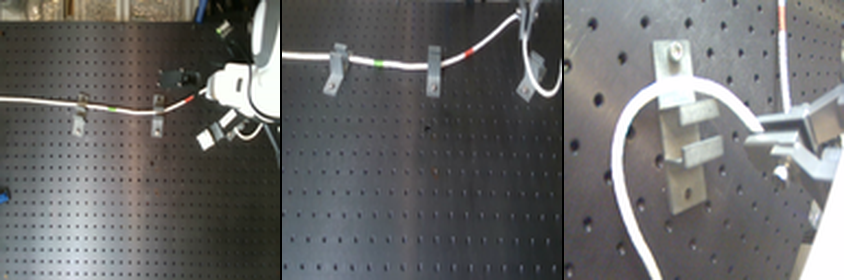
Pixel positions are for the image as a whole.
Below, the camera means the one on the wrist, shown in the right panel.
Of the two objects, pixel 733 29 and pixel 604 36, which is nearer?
pixel 604 36

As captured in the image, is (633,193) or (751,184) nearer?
(633,193)

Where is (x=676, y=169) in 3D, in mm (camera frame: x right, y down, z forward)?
(-20, 14, 155)

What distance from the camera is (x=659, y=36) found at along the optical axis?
0.148 m

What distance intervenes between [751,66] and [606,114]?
0.132 meters

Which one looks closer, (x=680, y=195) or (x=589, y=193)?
(x=589, y=193)

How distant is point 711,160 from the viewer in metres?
0.177

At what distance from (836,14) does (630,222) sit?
42.0cm

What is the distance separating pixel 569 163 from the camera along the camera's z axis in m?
0.114

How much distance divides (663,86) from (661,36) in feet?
0.120

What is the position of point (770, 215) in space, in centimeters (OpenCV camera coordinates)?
(6.6, 5.7, 22.5)

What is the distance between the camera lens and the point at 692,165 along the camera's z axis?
132 millimetres

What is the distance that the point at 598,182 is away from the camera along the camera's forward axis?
4.91 inches

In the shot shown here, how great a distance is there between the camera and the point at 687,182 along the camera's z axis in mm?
160

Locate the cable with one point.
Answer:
(633, 103)

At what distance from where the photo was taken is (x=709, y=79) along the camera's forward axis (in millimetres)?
175

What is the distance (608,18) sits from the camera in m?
0.127

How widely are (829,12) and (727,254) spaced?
34.0 cm
